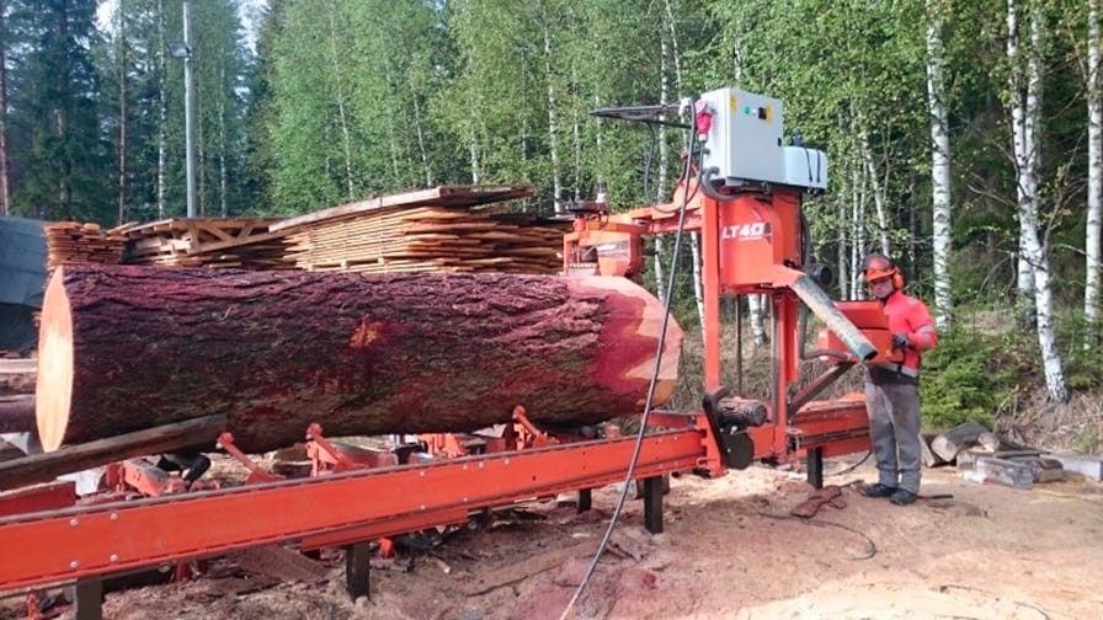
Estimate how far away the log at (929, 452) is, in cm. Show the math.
Opposite edges: (923, 434), (935, 467)
Real size ~ 33.5 cm
Size in the image = sqrt((935 - 923)**2 + (467 - 434)**2) = 35 px
Focal length ~ 770 px
Distance = focal length * real size / size in the image = 770 * 33.5 / 35 = 737.0 cm
